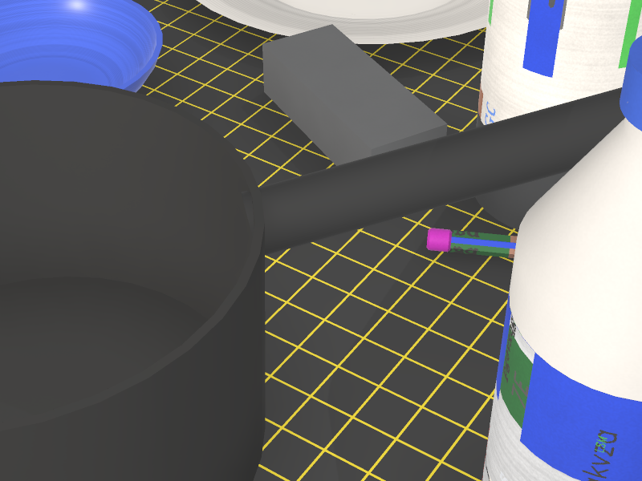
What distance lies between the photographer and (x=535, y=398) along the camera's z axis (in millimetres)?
302

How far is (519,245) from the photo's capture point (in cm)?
29.6

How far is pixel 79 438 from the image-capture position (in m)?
0.308

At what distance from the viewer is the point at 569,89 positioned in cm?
45.6

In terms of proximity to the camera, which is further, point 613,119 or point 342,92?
point 342,92

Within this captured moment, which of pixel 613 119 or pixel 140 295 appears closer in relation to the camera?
pixel 613 119

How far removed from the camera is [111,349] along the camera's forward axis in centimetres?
44.6

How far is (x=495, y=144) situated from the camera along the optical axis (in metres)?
0.371

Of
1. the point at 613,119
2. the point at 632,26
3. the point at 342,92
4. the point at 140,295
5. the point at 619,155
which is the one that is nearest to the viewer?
the point at 619,155

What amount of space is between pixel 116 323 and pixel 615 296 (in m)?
0.239

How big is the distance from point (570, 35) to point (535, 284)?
7.26 inches

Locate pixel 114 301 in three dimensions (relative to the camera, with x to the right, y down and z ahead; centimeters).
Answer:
(-8.3, 2.5, 46.6)

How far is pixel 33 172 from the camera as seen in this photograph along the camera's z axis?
1.459ft

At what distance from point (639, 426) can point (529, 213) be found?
0.198 feet

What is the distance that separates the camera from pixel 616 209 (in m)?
0.269

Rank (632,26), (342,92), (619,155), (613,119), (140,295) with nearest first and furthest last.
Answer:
(619,155), (613,119), (632,26), (140,295), (342,92)

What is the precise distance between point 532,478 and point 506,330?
4.2 centimetres

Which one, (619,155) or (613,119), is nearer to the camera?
(619,155)

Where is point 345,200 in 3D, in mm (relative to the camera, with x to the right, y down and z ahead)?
(8, -13, 369)

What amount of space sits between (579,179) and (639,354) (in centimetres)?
4.4

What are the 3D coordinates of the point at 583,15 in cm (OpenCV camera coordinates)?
(9.8, -8.4, 43.5)

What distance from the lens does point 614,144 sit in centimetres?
27.3

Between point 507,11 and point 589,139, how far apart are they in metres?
0.102
